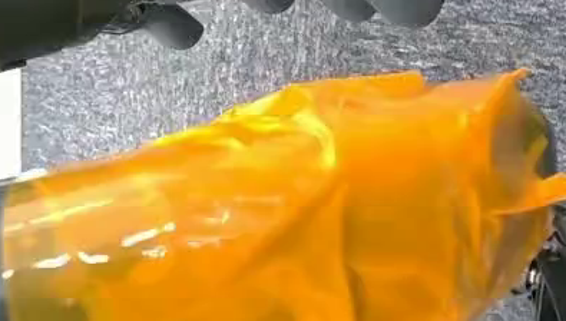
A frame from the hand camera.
Relative to the spot at 509,318, the spot at 15,96 is further back by 26.3 inches.
In camera coordinates, the spot at 92,123 has a depth of 45.8 inches.
The camera sees the spot at 29,122 at a depth of 52.5 inches.
